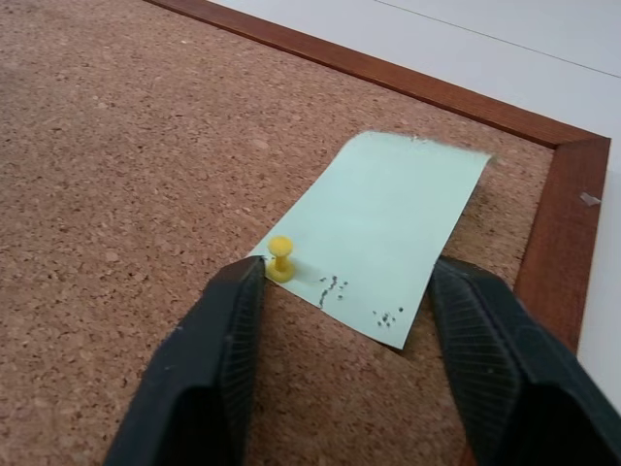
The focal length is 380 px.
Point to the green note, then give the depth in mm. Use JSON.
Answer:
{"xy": [393, 235], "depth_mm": 115}

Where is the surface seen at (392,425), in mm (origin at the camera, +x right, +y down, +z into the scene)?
(19, 43, 85)

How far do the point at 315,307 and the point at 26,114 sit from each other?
5.27 inches

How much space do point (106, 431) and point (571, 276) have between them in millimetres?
126

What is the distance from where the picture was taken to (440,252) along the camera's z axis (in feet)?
0.366

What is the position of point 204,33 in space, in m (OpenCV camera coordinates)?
(-0.051, -0.100, 0.190)

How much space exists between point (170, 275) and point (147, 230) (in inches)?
0.71

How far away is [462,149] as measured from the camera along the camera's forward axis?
0.143 metres

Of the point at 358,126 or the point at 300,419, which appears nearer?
the point at 300,419

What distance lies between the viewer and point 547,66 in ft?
0.693

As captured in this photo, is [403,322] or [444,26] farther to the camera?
[444,26]

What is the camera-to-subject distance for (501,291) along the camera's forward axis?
0.082 meters

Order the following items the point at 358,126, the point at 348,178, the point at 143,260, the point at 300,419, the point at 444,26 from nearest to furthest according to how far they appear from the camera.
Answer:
the point at 300,419, the point at 143,260, the point at 348,178, the point at 358,126, the point at 444,26

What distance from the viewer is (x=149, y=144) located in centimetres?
13.7

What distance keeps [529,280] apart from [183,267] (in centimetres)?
9.8

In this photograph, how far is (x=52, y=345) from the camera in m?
0.092

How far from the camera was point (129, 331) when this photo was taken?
9.5cm

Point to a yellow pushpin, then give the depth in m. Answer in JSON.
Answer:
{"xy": [280, 258], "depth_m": 0.100}

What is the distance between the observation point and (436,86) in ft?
0.550
